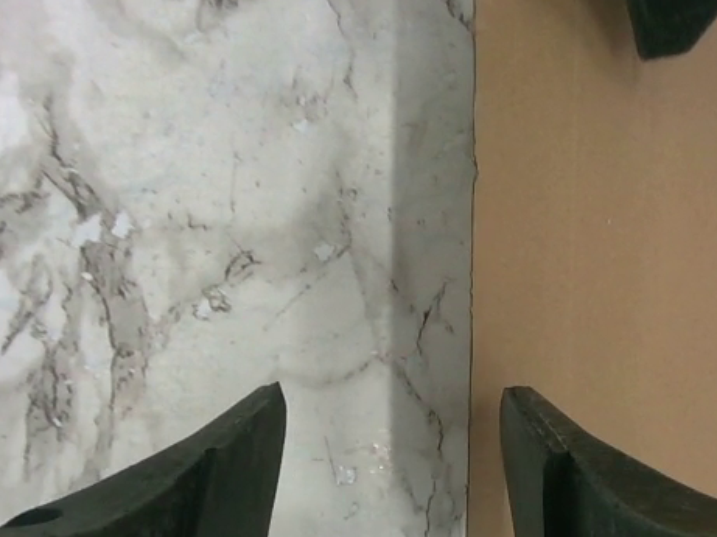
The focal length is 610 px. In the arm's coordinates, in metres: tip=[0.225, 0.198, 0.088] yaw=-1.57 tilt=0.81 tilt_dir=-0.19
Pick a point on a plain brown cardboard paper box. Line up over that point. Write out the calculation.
Plain brown cardboard paper box: at (663, 203)
Spot straight below the gripper: (356, 354)
Error right in the picture: about 0.086 m
Error up in the picture: about 0.050 m
Picture right, in the arm's axes = (cos(yaw), sin(yaw)) = (cos(-1.57), sin(-1.57)) = (0.001, -1.000)
Picture up, in the arm's axes = (-sin(yaw), cos(yaw)) = (1.000, 0.001)
Move = error right * picture right + error up * picture up = 0.086 * (0.001, -1.000) + 0.050 * (1.000, 0.001) = (0.050, -0.086) m
New position = tip + move = (0.225, 0.198) + (0.050, -0.086) = (0.275, 0.112) m
Distance to move = sqrt(0.050^2 + (-0.086)^2) = 0.099 m
Already lined up (within 0.02 m)? 0.099 >= 0.02, so no
